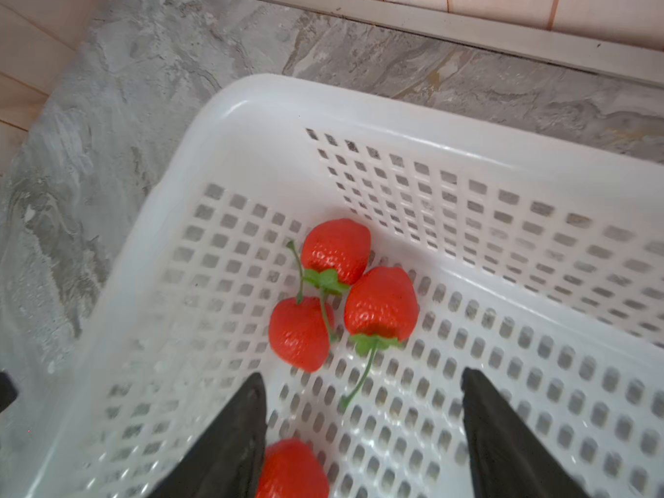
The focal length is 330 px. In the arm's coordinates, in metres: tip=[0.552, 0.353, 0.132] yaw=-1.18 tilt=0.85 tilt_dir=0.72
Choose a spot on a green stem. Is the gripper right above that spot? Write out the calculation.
Green stem: at (345, 398)
Spot straight below the gripper: (434, 358)
Error right in the image ≈ -0.055 m
Error up in the image ≈ -0.023 m
Image right, in the arm's axes = (cos(yaw), sin(yaw)) = (cos(-1.18), sin(-1.18)) = (0.381, -0.925)
Image up, in the arm's axes = (-sin(yaw), cos(yaw)) = (0.925, 0.381)
Move = error right × image right + error up × image up = -0.055 × (0.381, -0.925) + (-0.023) × (0.925, 0.381) = (-0.042, 0.042) m
Goal = tip + move = (0.552, 0.353) + (-0.042, 0.042) = (0.510, 0.395) m
Distance to move = √((-0.042)² + 0.042²) = 0.059 m
Lined up (within 0.02 m)? 0.059 ≥ 0.02, so no
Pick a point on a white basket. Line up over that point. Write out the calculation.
White basket: at (557, 244)
Spot straight below the gripper: (434, 358)
Error right in the image ≈ 0.061 m
Error up in the image ≈ 0.044 m
Image right, in the arm's axes = (cos(yaw), sin(yaw)) = (cos(-1.18), sin(-1.18)) = (0.381, -0.925)
Image up, in the arm's axes = (-sin(yaw), cos(yaw)) = (0.925, 0.381)
Move = error right × image right + error up × image up = 0.061 × (0.381, -0.925) + 0.044 × (0.925, 0.381) = (0.064, -0.040) m
Goal = tip + move = (0.552, 0.353) + (0.064, -0.040) = (0.616, 0.313) m
Distance to move = √(0.064² + (-0.040)²) = 0.075 m
Lined up before the move (within 0.02 m)? 0.075 ≥ 0.02, so no
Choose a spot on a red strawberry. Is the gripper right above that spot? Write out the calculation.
Red strawberry: at (297, 323)
Spot straight below the gripper: (434, 358)
Error right in the image ≈ -0.070 m
Error up in the image ≈ 0.017 m
Image right, in the arm's axes = (cos(yaw), sin(yaw)) = (cos(-1.18), sin(-1.18)) = (0.381, -0.925)
Image up, in the arm's axes = (-sin(yaw), cos(yaw)) = (0.925, 0.381)
Move = error right × image right + error up × image up = -0.070 × (0.381, -0.925) + 0.017 × (0.925, 0.381) = (-0.011, 0.071) m
Goal = tip + move = (0.552, 0.353) + (-0.011, 0.071) = (0.541, 0.424) m
Distance to move = √((-0.011)² + 0.071²) = 0.072 m
Lined up (within 0.02 m)? 0.072 ≥ 0.02, so no
